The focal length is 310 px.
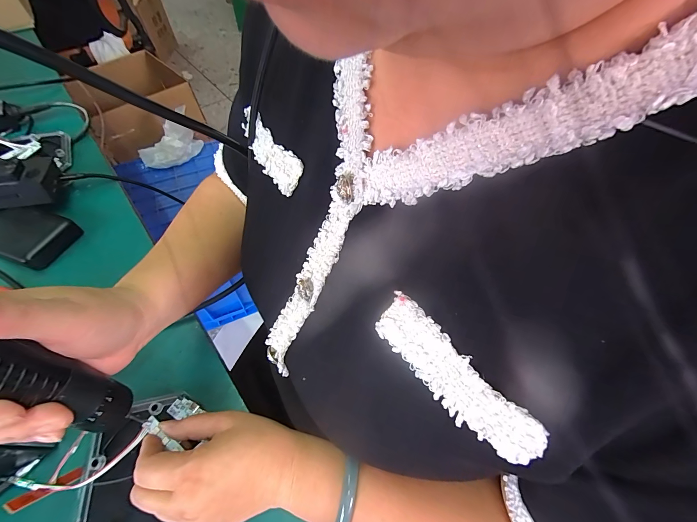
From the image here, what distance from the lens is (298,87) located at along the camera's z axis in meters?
0.199

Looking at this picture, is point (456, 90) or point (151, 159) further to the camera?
point (151, 159)

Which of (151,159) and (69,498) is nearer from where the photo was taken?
(69,498)

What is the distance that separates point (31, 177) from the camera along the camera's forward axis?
410 millimetres

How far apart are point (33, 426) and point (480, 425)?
230 millimetres

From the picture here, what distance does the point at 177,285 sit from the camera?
0.257 metres

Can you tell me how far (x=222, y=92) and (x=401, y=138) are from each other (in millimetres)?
2387

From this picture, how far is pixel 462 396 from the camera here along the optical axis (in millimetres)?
136

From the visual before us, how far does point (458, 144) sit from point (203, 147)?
4.048 ft

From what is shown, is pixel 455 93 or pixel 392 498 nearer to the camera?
pixel 455 93

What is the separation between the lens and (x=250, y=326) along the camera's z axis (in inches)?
41.40

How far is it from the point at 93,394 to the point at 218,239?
0.153 metres

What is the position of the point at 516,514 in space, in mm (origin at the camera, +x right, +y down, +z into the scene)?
(101, 152, 184)

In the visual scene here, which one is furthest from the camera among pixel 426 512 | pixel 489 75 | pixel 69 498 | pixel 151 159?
pixel 151 159

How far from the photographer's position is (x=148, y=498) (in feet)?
0.725

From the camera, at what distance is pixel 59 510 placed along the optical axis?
0.257 m

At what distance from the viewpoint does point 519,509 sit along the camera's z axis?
18.1 cm

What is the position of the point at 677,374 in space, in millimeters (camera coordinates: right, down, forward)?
(95, 33, 88)

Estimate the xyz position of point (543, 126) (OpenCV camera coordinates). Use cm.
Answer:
(6.6, -4.5, 10.3)

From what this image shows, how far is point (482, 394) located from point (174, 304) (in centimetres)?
24.2

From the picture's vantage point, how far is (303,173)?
0.206 metres

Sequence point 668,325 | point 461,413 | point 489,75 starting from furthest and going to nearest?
point 461,413 → point 489,75 → point 668,325

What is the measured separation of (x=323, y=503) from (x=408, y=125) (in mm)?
266
